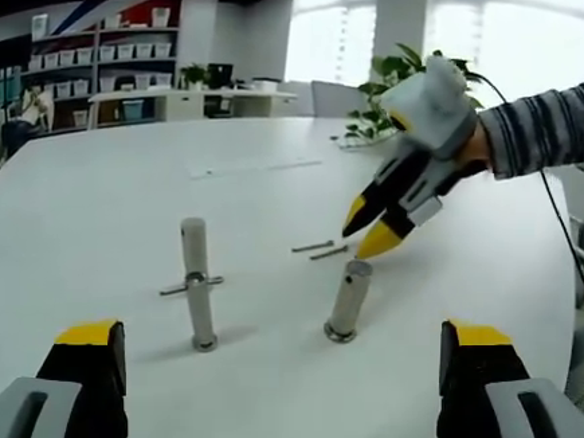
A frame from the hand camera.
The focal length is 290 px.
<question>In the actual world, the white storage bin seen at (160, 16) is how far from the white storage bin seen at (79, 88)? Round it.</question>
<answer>1.88 m</answer>
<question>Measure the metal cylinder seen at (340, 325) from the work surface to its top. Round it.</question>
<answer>0.06 m</answer>
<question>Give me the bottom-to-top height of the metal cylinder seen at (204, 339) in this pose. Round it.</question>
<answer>0.06 m</answer>
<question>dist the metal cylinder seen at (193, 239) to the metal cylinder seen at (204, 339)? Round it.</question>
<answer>0.07 m</answer>
